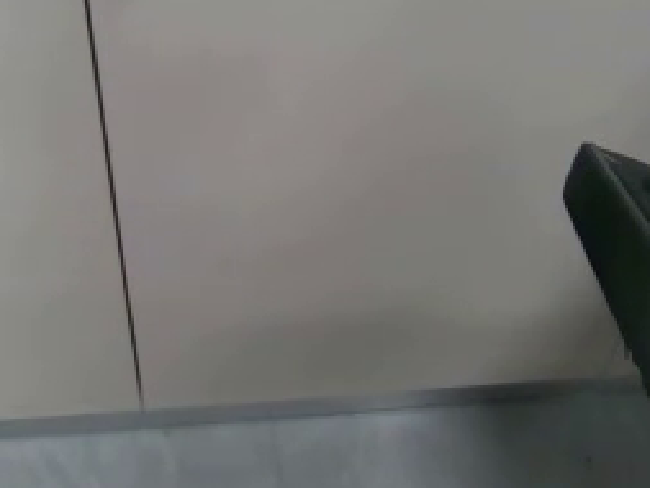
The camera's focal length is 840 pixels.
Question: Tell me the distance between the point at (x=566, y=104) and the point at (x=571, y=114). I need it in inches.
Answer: 0.4 in

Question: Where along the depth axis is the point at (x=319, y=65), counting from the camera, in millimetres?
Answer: The point at (x=319, y=65) sits about 487 mm away.

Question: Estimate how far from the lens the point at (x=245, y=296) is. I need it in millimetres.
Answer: Depth: 624 mm.

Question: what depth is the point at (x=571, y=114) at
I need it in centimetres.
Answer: Roughly 55.8 cm.

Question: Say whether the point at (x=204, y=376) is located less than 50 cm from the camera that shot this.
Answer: no

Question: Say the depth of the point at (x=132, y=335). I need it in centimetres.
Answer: Maybe 63.3 cm.

